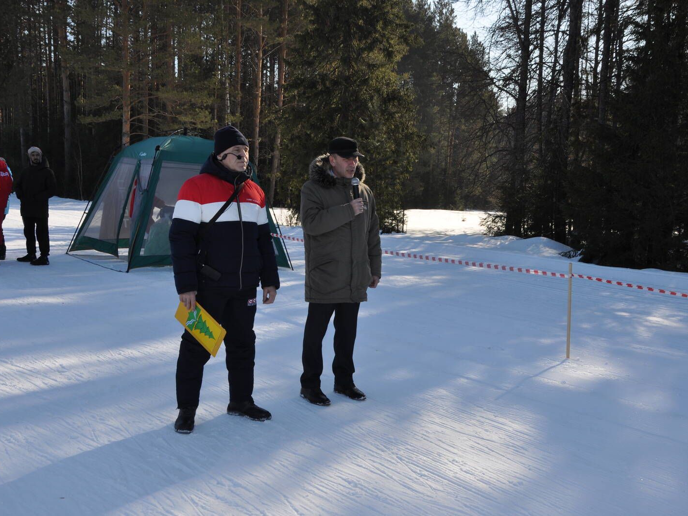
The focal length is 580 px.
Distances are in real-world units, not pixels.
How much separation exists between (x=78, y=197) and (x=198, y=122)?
13.1m

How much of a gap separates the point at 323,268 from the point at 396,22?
14466 millimetres

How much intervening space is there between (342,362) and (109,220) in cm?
734

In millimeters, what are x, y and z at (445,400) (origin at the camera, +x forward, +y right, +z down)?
(4208, 738, 1030)

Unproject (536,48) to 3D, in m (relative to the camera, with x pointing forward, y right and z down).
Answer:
(15.88, 5.27, -5.75)

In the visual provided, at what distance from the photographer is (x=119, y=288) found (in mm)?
7663

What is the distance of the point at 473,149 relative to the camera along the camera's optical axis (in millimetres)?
17552

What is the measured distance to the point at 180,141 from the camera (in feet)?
30.4

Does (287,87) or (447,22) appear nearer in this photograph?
(287,87)

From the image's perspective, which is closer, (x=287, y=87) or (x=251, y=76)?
(x=287, y=87)

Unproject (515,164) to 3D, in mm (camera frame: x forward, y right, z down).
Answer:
(16086, 4769, -2583)

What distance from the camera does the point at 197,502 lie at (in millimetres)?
2775

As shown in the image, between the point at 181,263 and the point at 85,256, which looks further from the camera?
the point at 85,256

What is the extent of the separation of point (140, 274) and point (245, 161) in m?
5.79

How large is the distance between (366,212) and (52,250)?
8.98 m

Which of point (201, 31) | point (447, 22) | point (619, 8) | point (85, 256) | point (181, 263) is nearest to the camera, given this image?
point (181, 263)

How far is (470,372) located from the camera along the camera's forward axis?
482cm

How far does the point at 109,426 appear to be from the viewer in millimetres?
3585

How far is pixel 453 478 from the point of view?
308 centimetres

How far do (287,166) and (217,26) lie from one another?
9.70 m

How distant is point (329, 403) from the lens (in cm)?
401

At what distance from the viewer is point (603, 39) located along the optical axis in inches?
548

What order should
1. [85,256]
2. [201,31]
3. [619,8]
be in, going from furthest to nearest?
1. [201,31]
2. [619,8]
3. [85,256]
